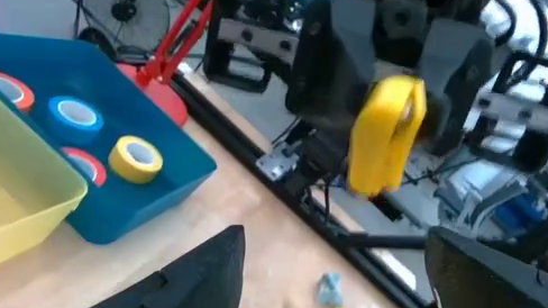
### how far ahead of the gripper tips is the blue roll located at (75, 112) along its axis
34.0 cm

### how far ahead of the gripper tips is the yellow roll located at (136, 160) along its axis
33.4 cm

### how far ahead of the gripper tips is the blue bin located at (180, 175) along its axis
37.9 cm

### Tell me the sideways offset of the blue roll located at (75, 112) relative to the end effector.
left 28.3 cm

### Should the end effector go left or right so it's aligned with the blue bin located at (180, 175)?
left

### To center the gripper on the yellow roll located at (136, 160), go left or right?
left

